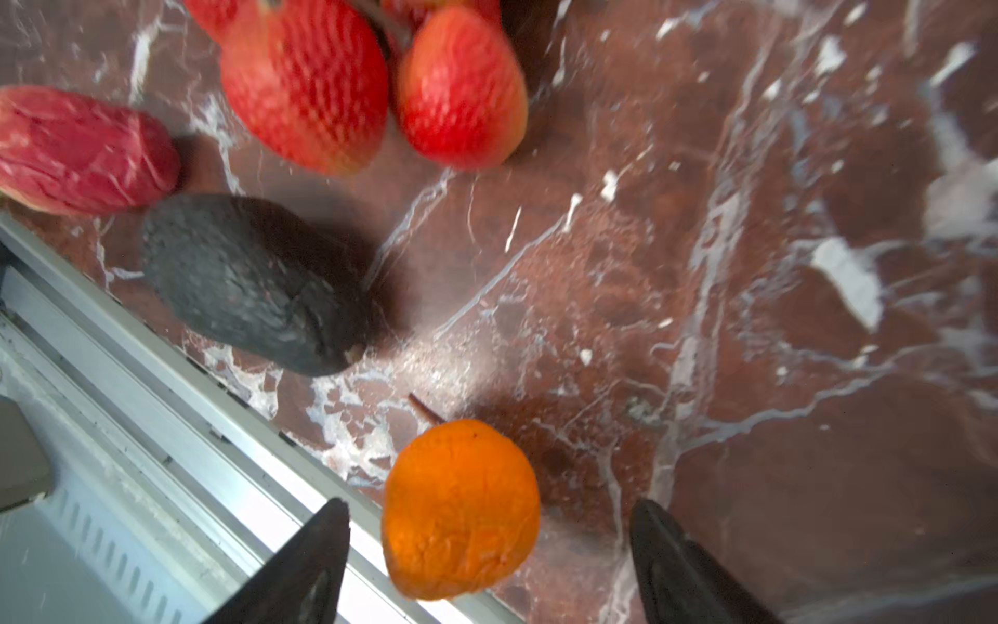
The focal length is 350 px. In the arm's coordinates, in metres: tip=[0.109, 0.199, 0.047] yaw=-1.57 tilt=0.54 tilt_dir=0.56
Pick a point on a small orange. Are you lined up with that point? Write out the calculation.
Small orange: at (459, 507)
Spot straight below the gripper: (482, 514)
Error right in the picture ≈ -0.006 m
Error up in the picture ≈ 0.002 m
Picture right, in the arm's axes = (cos(yaw), sin(yaw)) = (cos(-1.57), sin(-1.57)) = (0.001, -1.000)
Picture up, in the arm's axes = (-sin(yaw), cos(yaw)) = (1.000, 0.001)
Move = error right × picture right + error up × picture up = -0.006 × (0.001, -1.000) + 0.002 × (1.000, 0.001) = (0.002, 0.006) m
New position = tip + move = (0.109, 0.199) + (0.002, 0.006) = (0.111, 0.205) m
Distance to move = √(0.002² + 0.006²) = 0.006 m
Lined up (within 0.02 m)? 0.006 < 0.02, so yes
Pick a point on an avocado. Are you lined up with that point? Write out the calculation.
Avocado: at (253, 281)
Spot straight below the gripper: (482, 514)
Error right in the picture ≈ -0.072 m
Error up in the picture ≈ 0.060 m
Picture right, in the arm's axes = (cos(yaw), sin(yaw)) = (cos(-1.57), sin(-1.57)) = (0.001, -1.000)
Picture up, in the arm's axes = (-sin(yaw), cos(yaw)) = (1.000, 0.001)
Move = error right × picture right + error up × picture up = -0.072 × (0.001, -1.000) + 0.060 × (1.000, 0.001) = (0.060, 0.072) m
New position = tip + move = (0.109, 0.199) + (0.060, 0.072) = (0.169, 0.271) m
Distance to move = √(0.060² + 0.072²) = 0.094 m
Lined up (within 0.02 m)? 0.094 ≥ 0.02, so no
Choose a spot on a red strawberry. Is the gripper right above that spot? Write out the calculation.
Red strawberry: at (308, 81)
Spot straight below the gripper: (482, 514)
Error right in the picture ≈ -0.028 m
Error up in the picture ≈ 0.096 m
Picture right, in the arm's axes = (cos(yaw), sin(yaw)) = (cos(-1.57), sin(-1.57)) = (0.001, -1.000)
Picture up, in the arm's axes = (-sin(yaw), cos(yaw)) = (1.000, 0.001)
Move = error right × picture right + error up × picture up = -0.028 × (0.001, -1.000) + 0.096 × (1.000, 0.001) = (0.096, 0.028) m
New position = tip + move = (0.109, 0.199) + (0.096, 0.028) = (0.205, 0.227) m
Distance to move = √(0.096² + 0.028²) = 0.100 m
Lined up (within 0.02 m)? 0.100 ≥ 0.02, so no
